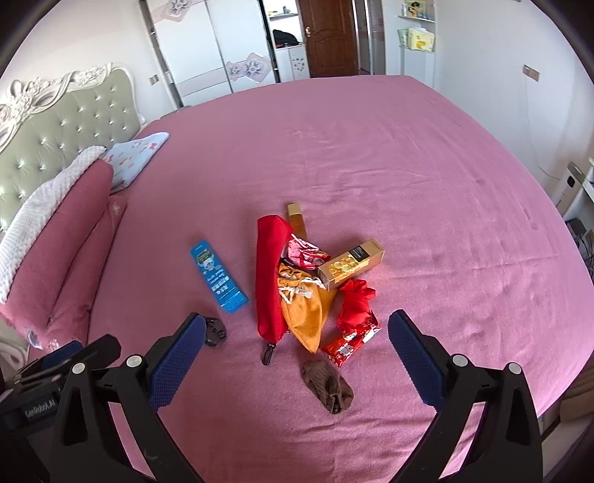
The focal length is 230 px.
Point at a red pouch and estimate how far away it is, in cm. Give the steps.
Position in the image: (269, 271)
Opposite edges: (270, 343), (275, 215)
Span in pixels = sqrt((275 - 270)^2 + (343 - 215)^2) = 128 px
True span: about 19.7 cm
Distance = focal length * true span / span in pixels = 230 * 19.7 / 128 = 35.4 cm
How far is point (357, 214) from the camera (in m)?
0.489
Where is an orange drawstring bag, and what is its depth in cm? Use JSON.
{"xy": [308, 316], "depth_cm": 35.4}
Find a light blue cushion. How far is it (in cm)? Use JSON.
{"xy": [134, 158], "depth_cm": 84.8}
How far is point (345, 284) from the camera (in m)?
0.382
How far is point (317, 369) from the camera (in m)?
0.304
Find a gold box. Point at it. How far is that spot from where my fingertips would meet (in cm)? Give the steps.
Where the fingertips would meet: pixel (297, 312), depth: about 12.9 cm
Gold box: pixel (351, 266), depth: about 37.5 cm
Ahead = object depth - fingertip depth = 37.5 - 12.9 = 24.6 cm
Right of the fingertips: about 9.2 cm
Down from the fingertips: about -0.9 cm
Total distance = sqrt(ahead^2 + right^2 + down^2) = sqrt(24.6^2 + 9.2^2 + (-0.9)^2) = 26.3 cm
